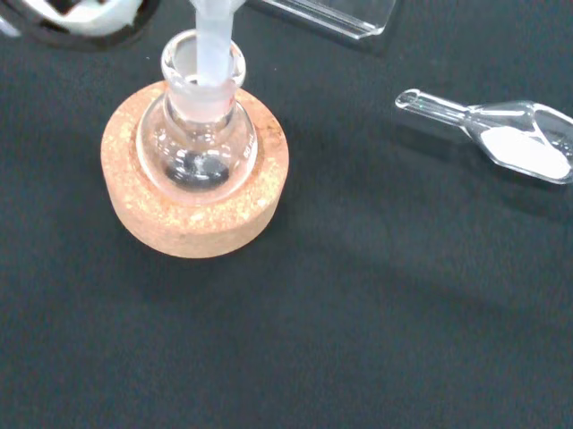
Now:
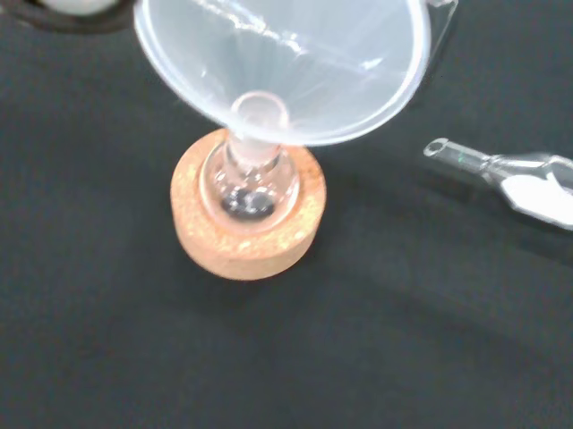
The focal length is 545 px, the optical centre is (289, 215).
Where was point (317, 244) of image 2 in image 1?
[281, 212]
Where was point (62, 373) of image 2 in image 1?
out of view
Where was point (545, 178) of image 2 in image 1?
[529, 129]
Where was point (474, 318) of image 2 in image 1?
[460, 287]
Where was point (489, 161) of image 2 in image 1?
[467, 112]
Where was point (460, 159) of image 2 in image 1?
[435, 111]
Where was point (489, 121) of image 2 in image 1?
[462, 67]
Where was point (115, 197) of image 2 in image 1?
[33, 167]
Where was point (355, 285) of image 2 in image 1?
[328, 258]
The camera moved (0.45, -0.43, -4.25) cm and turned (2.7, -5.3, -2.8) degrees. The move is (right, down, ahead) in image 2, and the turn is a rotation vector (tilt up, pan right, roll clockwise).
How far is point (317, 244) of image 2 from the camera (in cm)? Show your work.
Match in image 1: (281, 212)
Lens distortion: small
With the camera's turn undone = (281, 212) rotated by (-2.7, 5.3, 2.8) degrees = (331, 239)
Shift in x = 331 - 317 = 14 px
Pixels from centre = 331 - 289 = 42 px
Depth = (focal length * move right - pixels from centre * move ahead) / shift = (545 * 0.45 - 42 * (-4.25)) / 14 = (245.25 - (-178.5)) / 14 = 423.75 / 14 = 30.3 cm
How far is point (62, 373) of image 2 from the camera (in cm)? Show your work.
Match in image 1: out of view, so can't triangulate
Estimated depth: about 25.5 cm
